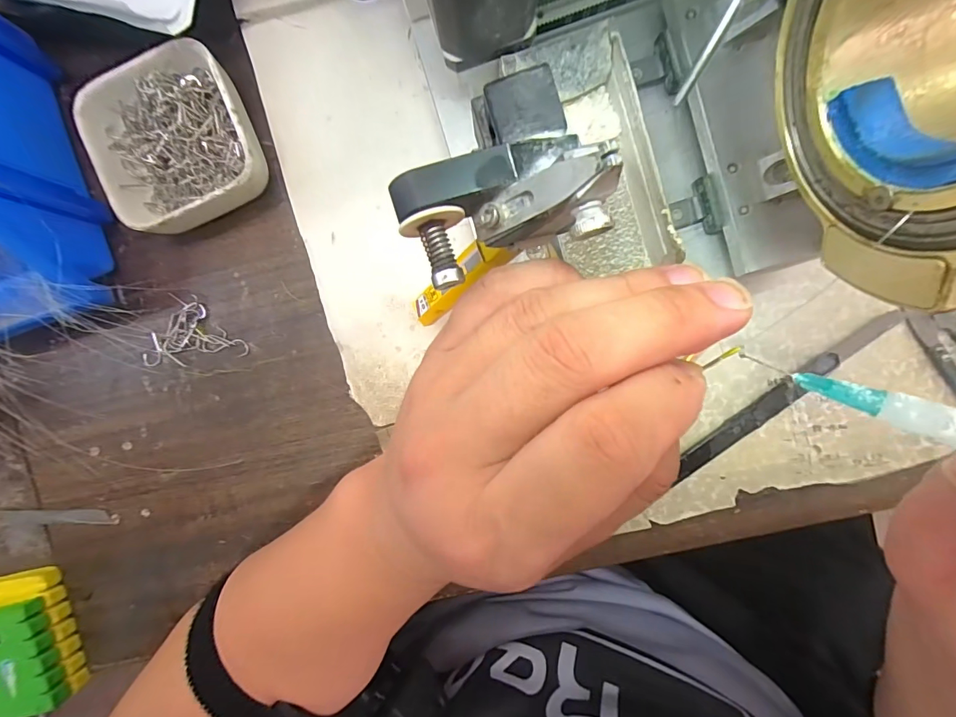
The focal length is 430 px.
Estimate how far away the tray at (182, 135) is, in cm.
23.9
